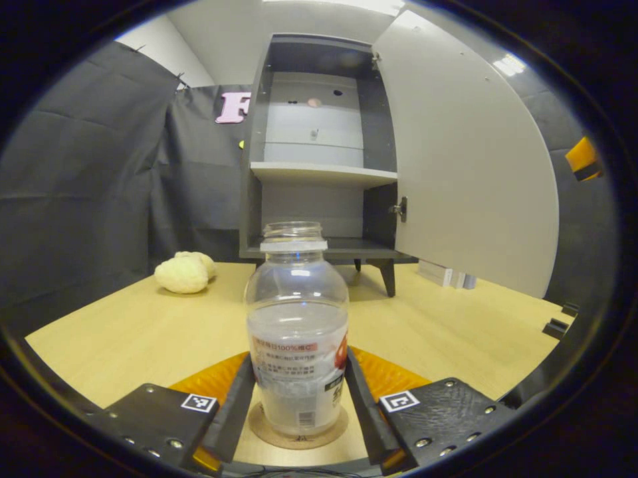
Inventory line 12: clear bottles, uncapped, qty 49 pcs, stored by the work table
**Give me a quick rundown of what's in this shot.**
A gripper is around a clear bottle on a light wood table, with an open grey and white cabinet behind it, a pale lumpy object to the left, dark curtains around and a pink letter F hanging at the back.

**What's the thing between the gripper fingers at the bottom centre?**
It's a clear bottle with a printed label and no cap on.

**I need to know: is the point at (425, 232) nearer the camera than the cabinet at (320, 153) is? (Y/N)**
Y

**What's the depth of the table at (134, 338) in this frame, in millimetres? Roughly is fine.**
213 millimeters

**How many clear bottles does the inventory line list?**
It lists 49 pcs.

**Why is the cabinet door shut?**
It isn't shut, the cabinet door is swung open to the right.

